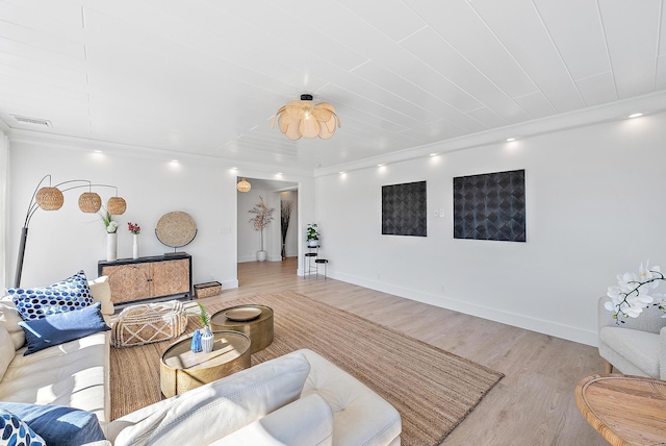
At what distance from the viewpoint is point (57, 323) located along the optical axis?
2.30 meters

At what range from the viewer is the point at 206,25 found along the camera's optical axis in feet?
5.81

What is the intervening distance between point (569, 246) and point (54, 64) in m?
5.52

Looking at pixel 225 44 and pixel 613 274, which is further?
pixel 613 274

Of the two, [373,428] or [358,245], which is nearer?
[373,428]

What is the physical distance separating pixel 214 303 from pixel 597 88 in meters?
5.73

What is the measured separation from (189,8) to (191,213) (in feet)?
14.4

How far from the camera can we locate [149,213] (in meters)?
4.98

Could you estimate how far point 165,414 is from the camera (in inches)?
36.0

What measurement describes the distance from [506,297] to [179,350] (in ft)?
13.4

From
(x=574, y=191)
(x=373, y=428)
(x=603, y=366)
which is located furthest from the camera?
(x=574, y=191)

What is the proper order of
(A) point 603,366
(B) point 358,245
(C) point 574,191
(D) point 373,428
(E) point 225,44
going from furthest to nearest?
(B) point 358,245 > (C) point 574,191 > (A) point 603,366 > (E) point 225,44 > (D) point 373,428

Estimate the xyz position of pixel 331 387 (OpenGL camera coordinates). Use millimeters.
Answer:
(-10, -998, -1680)

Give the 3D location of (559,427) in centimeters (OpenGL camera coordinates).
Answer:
(161, -146, -196)

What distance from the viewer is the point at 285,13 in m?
1.67

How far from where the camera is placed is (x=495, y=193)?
402 centimetres

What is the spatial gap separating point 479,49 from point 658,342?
258cm

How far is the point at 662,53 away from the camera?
6.88 ft

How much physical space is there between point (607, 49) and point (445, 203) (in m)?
2.78

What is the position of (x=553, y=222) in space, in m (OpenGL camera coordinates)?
(2.82, 0.01, -3.53)

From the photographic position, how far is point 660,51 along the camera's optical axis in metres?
2.07

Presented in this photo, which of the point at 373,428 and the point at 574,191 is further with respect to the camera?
the point at 574,191

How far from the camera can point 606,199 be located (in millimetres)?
3170
